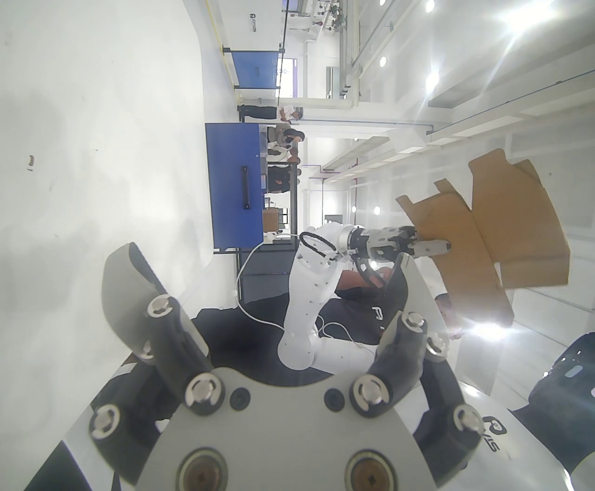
**If I'm looking through this camera, how far away is the carton at pixel column 488, row 233?**
0.28 m.

**Depth estimate for the point at column 508, row 281, please.**
0.28 m.

**What's the as-the-crow-flies distance from the carton at pixel column 488, row 233 to the point at column 508, row 281?**
0.07 m.

